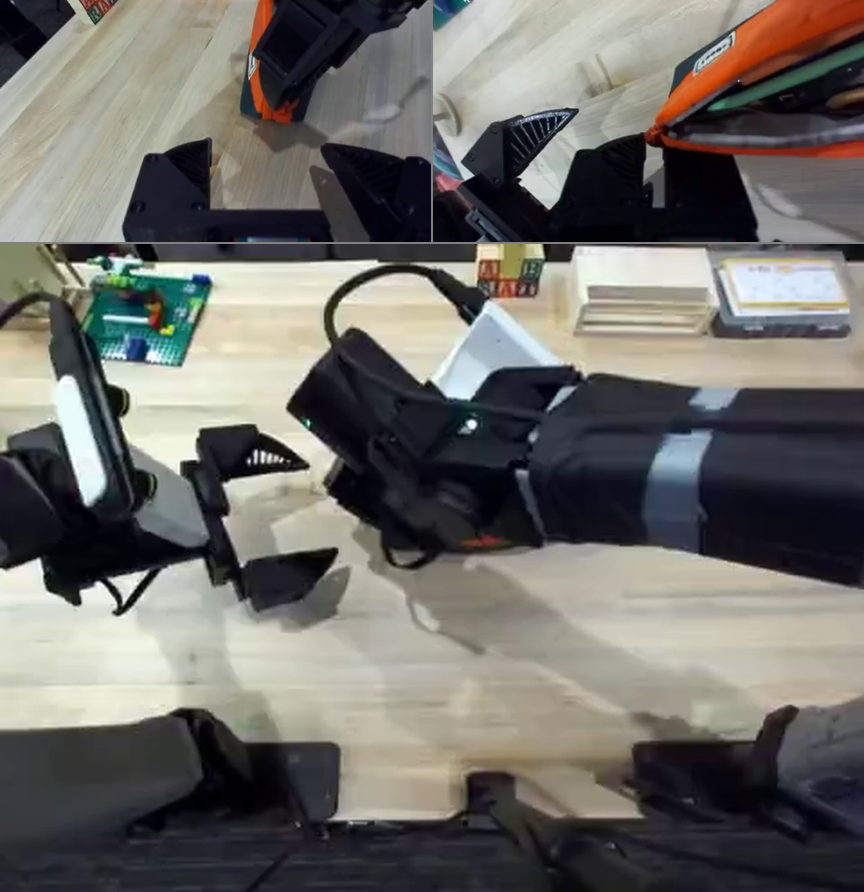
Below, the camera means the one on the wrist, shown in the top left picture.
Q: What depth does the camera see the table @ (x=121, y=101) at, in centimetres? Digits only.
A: 35.5
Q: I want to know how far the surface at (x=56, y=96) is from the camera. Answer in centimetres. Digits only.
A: 38.3
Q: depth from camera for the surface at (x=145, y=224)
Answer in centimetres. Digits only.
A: 11.6
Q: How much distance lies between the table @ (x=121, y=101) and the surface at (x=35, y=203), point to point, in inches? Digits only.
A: 6.4
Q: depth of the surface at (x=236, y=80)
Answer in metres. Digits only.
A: 0.338
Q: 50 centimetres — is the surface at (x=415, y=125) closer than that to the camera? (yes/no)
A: yes
